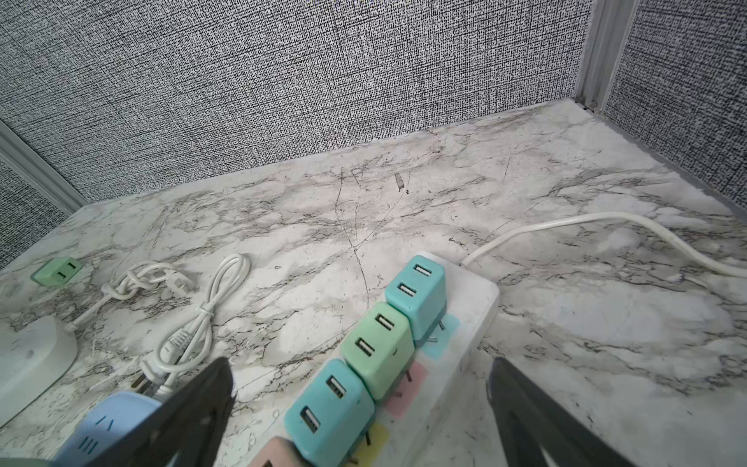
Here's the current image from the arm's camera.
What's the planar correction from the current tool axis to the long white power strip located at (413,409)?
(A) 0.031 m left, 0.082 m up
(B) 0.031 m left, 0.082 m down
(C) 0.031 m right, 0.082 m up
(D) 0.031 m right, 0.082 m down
D
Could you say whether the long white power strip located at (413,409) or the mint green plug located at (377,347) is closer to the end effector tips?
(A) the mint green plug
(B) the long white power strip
A
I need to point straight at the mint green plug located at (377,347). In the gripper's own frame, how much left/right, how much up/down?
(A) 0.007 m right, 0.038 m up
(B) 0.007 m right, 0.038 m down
B
